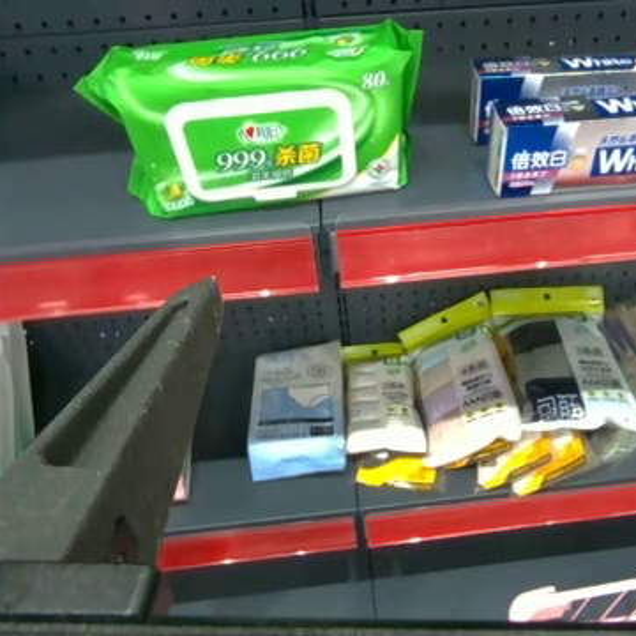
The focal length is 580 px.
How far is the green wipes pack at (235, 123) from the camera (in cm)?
38.3
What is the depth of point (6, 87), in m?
0.589
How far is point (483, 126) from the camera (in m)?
0.493
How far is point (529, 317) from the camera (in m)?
0.887
